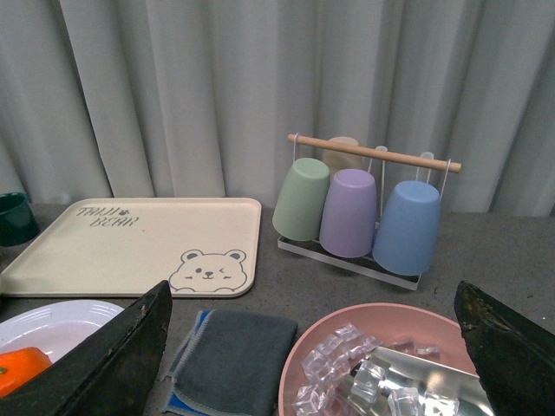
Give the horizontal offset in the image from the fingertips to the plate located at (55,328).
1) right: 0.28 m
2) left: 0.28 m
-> 2) left: 0.28 m
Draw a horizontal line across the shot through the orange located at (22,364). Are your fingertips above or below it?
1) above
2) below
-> 1) above
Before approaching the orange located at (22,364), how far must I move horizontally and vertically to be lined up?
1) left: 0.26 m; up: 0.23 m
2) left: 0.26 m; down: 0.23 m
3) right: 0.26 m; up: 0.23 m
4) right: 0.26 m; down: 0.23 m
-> 2) left: 0.26 m; down: 0.23 m
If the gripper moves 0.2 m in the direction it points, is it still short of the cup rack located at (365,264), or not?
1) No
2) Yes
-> 2) Yes
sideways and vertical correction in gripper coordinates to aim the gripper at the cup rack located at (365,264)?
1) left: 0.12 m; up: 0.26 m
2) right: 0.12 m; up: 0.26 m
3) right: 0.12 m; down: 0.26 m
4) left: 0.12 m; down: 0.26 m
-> 3) right: 0.12 m; down: 0.26 m
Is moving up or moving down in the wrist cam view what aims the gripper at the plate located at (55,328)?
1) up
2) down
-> 2) down
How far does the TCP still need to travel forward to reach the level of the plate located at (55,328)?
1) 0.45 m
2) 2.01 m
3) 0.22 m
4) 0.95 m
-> 3) 0.22 m
